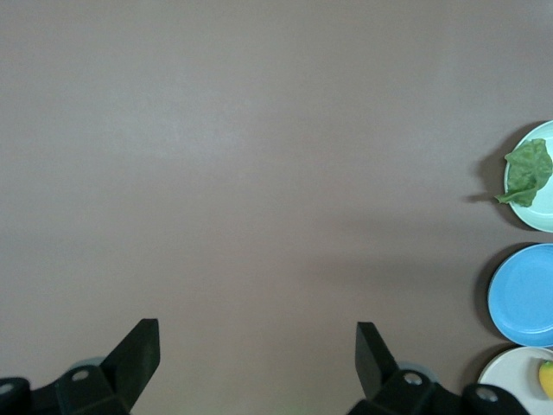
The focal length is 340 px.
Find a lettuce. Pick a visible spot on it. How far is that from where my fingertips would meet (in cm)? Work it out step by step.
Where the fingertips would meet: at (258, 337), depth ≈ 16.4 cm
Lettuce: at (527, 171), depth ≈ 56.7 cm
Ahead = object depth - fingertip depth = 56.7 - 16.4 = 40.3 cm
Right of the fingertips ≈ 43.4 cm
Down from the fingertips ≈ -13.0 cm
Straight-line distance = √(ahead² + right² + down²) = √(40.3² + 43.4² + (-13.0)²) = 60.6 cm
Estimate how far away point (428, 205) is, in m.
0.60
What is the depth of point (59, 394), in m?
0.10
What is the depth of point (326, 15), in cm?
56.0
